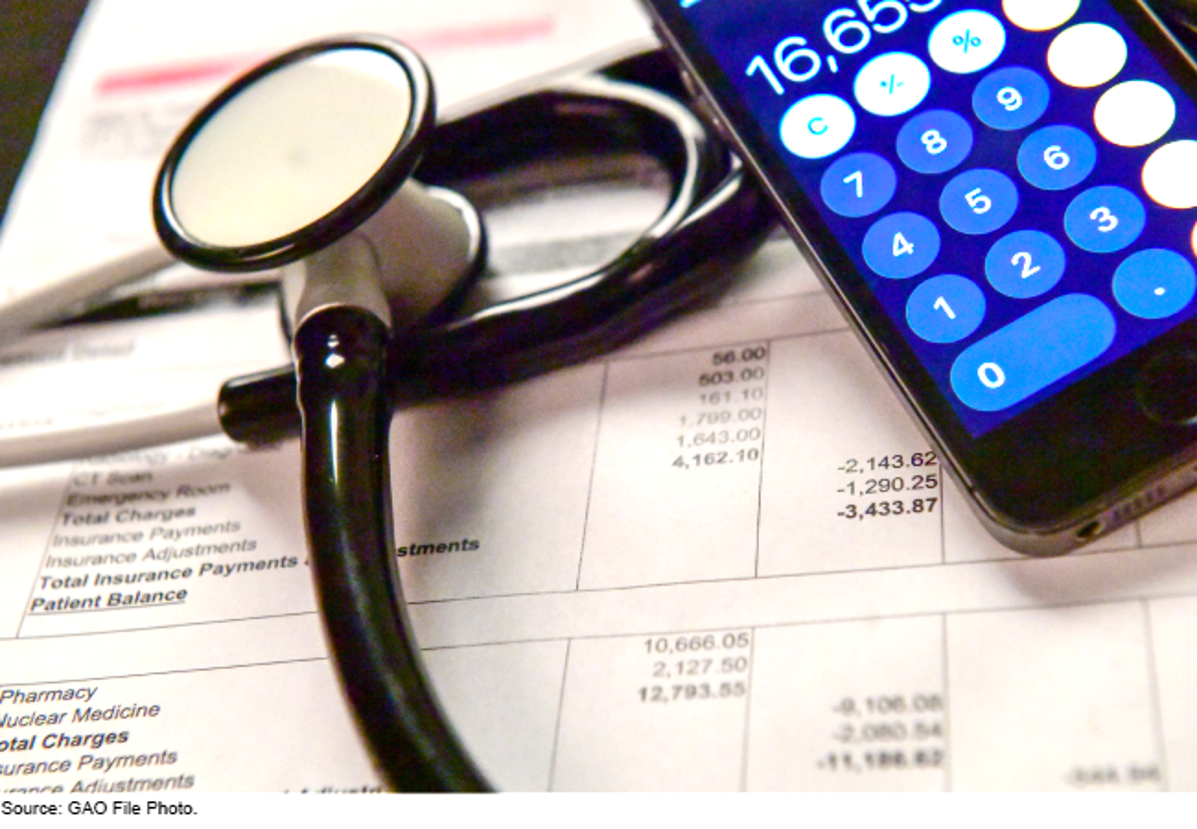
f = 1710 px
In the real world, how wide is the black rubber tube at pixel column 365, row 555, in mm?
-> 10 millimeters
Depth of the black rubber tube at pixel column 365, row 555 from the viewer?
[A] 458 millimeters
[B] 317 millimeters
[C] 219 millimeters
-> C
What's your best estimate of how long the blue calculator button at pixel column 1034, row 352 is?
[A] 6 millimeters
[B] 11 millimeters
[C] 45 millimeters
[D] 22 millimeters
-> D
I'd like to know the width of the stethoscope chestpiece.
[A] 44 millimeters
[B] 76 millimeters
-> A
